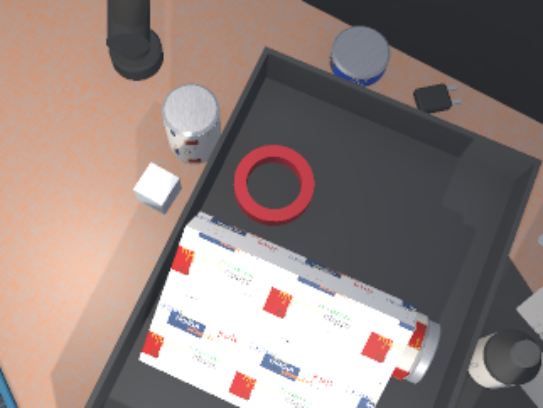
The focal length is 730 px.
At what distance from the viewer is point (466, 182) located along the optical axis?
40.45 inches

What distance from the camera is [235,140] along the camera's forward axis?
103.2 cm

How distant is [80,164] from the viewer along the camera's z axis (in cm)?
101.5

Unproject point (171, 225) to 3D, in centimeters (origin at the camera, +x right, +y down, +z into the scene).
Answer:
(-13.8, 2.9, 99.5)

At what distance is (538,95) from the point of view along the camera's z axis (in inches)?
55.53

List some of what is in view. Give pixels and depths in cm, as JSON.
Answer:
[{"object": "plug", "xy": [435, 98], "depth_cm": 104.7}, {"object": "can", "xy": [191, 122], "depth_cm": 92.2}, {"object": "bottle", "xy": [505, 359], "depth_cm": 84.5}]

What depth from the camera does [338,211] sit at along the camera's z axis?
3.304ft

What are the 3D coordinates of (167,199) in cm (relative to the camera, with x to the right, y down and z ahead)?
(-13.9, -0.6, 97.0)

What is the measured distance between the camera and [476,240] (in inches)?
39.50

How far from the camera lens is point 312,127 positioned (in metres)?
1.043

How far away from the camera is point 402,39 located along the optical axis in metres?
1.484
